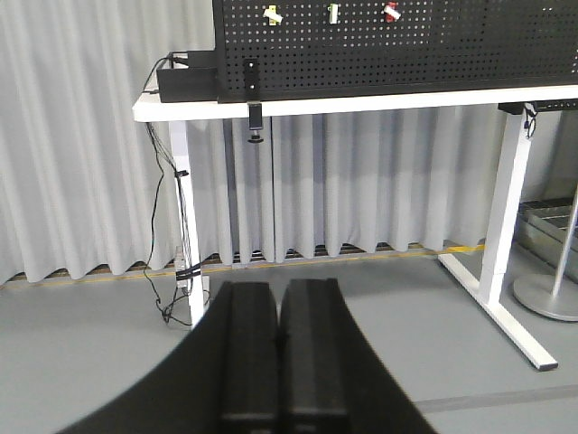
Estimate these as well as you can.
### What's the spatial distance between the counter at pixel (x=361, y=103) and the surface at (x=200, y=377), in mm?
The distance of the counter at pixel (x=361, y=103) from the surface at (x=200, y=377) is about 981 millimetres.

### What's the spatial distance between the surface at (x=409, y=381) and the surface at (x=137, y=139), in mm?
The distance of the surface at (x=409, y=381) from the surface at (x=137, y=139) is about 1252 millimetres.

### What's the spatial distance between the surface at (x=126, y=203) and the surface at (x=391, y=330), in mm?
The distance of the surface at (x=126, y=203) from the surface at (x=391, y=330) is about 1138 millimetres.

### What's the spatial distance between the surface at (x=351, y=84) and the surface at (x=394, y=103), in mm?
The distance of the surface at (x=351, y=84) from the surface at (x=394, y=103) is about 107 millimetres.

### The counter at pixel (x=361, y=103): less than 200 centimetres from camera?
yep

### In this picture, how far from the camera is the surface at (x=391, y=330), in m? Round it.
The surface at (x=391, y=330) has a depth from the camera of 1.56 metres.

